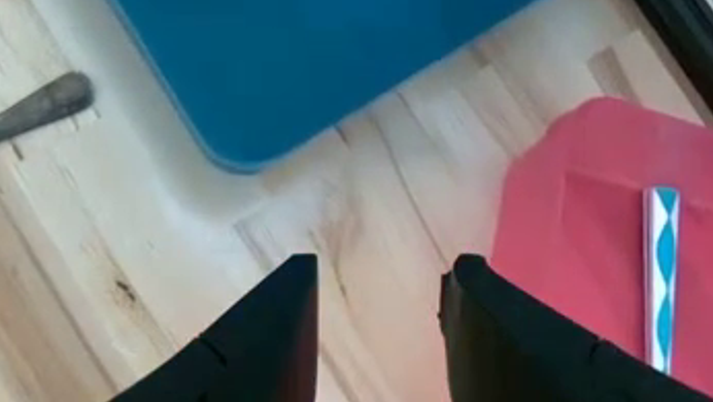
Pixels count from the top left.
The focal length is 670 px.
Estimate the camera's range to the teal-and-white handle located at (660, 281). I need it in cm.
33.4
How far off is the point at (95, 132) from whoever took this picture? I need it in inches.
11.1
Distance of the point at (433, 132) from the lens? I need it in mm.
322
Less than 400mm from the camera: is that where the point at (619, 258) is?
yes
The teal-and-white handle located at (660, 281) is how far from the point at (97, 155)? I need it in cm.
27.0
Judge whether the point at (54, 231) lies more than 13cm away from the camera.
yes
